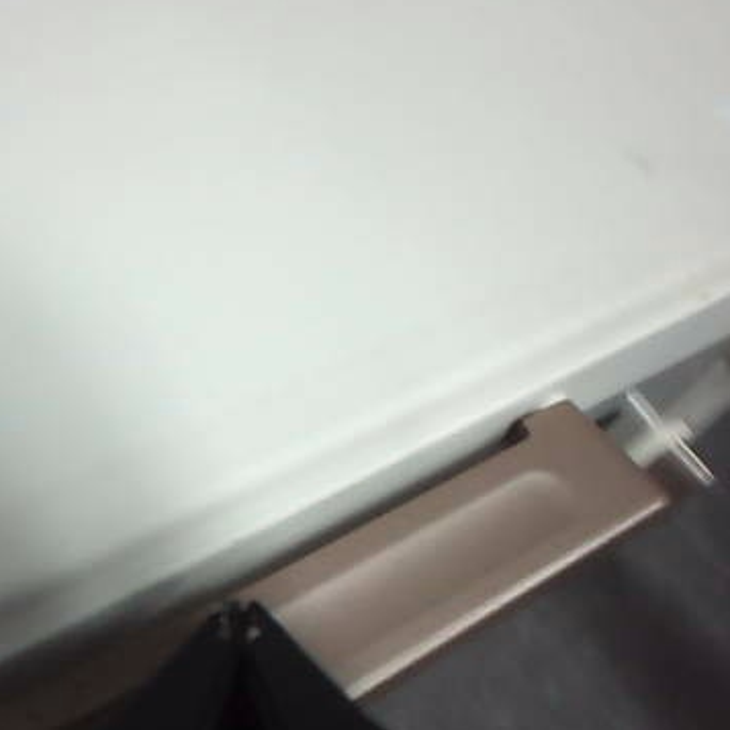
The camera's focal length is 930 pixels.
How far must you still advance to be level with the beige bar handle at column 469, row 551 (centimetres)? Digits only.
2.9
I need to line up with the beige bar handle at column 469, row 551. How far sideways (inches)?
right by 1.4
